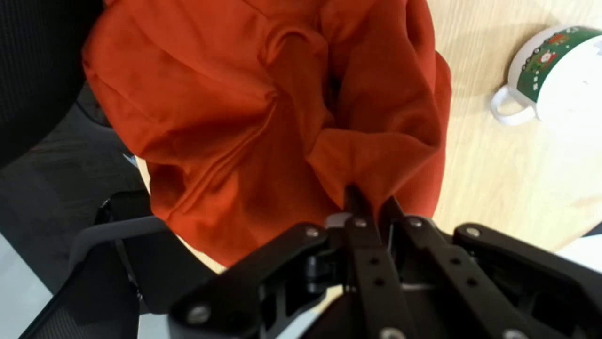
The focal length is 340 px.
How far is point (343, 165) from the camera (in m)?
0.18
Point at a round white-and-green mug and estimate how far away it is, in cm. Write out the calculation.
Pixel: (555, 73)
Endpoints: (546, 29), (546, 122)
Size in pixels = 122 - 29 = 93 px
True size ~ 11.4 cm
Depth = focal length * true size / size in pixels = 340 * 11.4 / 93 = 41.7 cm
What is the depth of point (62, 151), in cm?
113.2
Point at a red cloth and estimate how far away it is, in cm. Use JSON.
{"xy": [214, 72], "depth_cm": 26.6}
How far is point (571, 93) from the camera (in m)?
0.41
